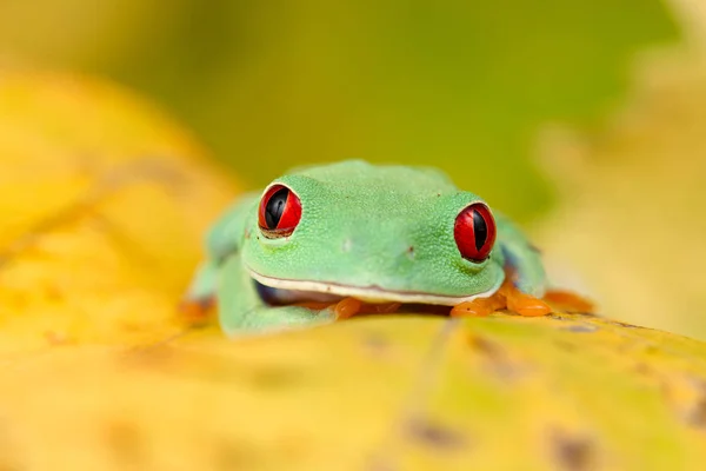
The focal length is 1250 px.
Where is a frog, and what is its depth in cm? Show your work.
Pixel: (361, 252)
Opposite edges: (206, 256), (534, 249)
Apparent size = sqrt((534 - 206)^2 + (256 - 249)^2) = 328 px
True size ≈ 2.6 cm
Distance = focal length * true size / apparent size = 1250 * 2.6 / 328 = 9.9 cm
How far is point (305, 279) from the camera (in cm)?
9.6
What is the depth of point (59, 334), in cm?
9.7
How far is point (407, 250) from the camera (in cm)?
9.4
